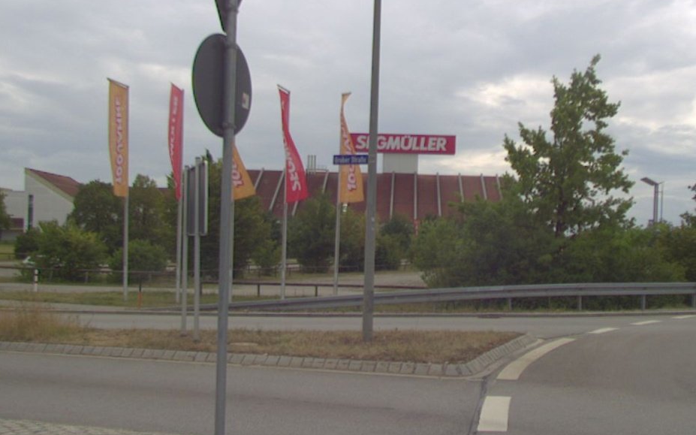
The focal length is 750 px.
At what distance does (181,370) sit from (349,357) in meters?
2.17

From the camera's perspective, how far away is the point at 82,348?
11266 millimetres

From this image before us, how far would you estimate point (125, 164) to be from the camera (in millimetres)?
28346

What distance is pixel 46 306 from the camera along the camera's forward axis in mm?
13389

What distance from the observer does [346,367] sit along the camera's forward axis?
948cm

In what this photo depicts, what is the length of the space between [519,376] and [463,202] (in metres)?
21.5

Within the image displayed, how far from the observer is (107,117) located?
27.3 meters

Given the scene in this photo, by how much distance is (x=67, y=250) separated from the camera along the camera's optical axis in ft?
146

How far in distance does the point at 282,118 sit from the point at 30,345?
55.6 feet

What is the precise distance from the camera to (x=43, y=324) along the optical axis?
41.9 ft

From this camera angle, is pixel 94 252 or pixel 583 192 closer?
pixel 583 192

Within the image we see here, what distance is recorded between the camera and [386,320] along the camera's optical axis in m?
18.3

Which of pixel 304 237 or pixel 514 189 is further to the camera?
pixel 304 237

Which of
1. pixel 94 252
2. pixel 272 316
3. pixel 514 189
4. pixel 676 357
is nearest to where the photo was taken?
pixel 676 357

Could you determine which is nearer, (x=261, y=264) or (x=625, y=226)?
(x=625, y=226)

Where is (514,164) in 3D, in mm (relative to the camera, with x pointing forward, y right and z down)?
(29891, 6695, -2076)

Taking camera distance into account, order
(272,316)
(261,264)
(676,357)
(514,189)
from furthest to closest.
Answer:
(261,264) → (514,189) → (272,316) → (676,357)

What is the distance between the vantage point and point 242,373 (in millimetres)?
9487

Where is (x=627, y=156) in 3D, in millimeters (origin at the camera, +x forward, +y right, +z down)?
(28764, 10817, -2268)

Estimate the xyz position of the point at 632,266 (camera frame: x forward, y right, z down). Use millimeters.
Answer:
(32930, 12692, 2114)

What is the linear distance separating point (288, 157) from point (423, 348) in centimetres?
1834

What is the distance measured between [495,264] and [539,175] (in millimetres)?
4717

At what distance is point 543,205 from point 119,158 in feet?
53.2
